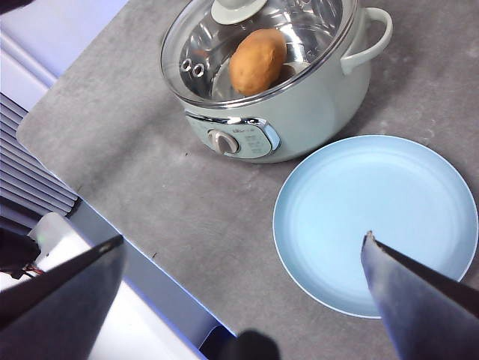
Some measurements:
Question: how far do I still have to push forward to be even with the plate @ (373, 218)
Answer: 214 mm.

Question: My fingers vs the plate @ (373, 218): how far apart, left to right?
Answer: 141 mm right.

